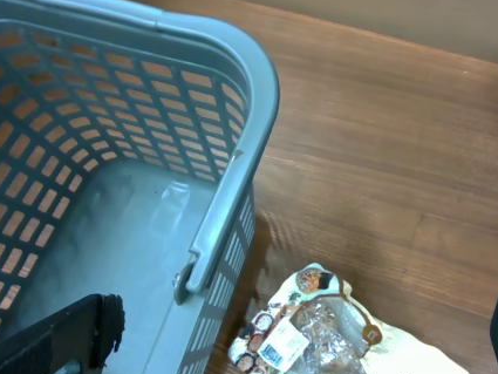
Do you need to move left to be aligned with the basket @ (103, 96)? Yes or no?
yes
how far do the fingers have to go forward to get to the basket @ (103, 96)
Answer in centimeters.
30.1 centimeters
